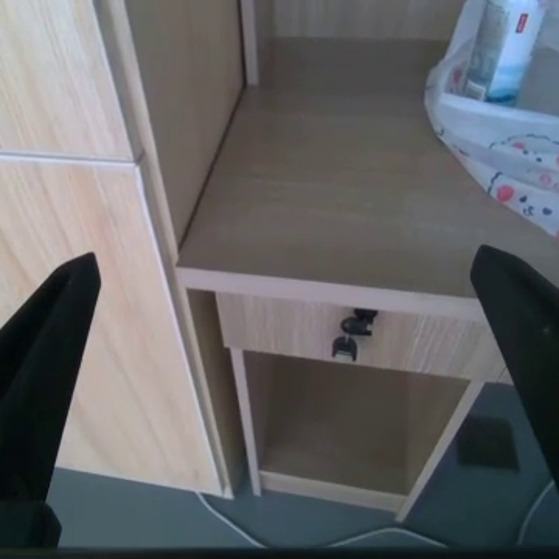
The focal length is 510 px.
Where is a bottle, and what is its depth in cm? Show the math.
Pixel: (513, 25)
Endpoints: (475, 39), (530, 55)
Apparent size = √((530 - 475)² + (55 - 39)²) = 57 px
True size ≈ 5.0 cm
Distance from the camera = focal length · true size / apparent size = 510 · 5.0 / 57 = 44.7 cm
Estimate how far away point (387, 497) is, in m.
0.873
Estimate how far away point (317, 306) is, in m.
0.468
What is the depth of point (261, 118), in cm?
58.3
